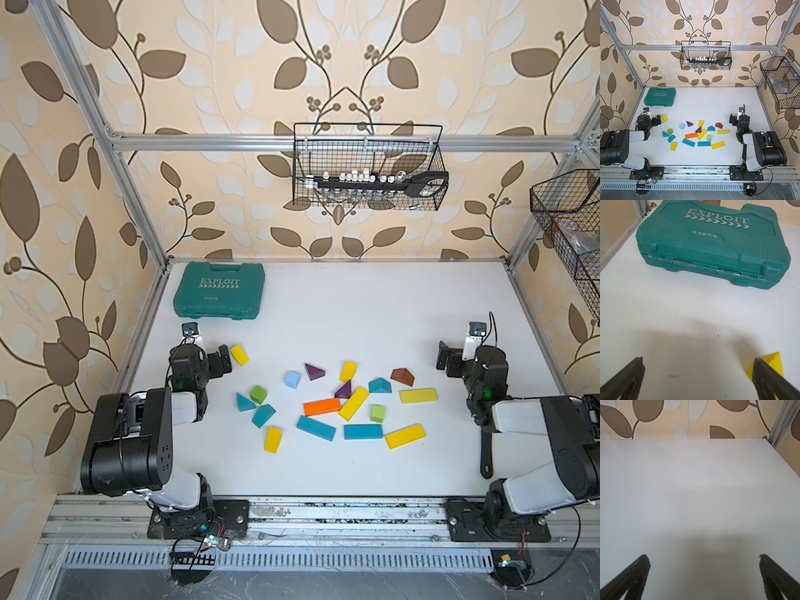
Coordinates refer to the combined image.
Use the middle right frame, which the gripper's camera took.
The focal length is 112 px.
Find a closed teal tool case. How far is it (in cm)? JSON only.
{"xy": [711, 243], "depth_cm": 16.8}
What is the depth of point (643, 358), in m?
0.136
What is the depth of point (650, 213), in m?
0.363
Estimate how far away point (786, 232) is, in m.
0.311
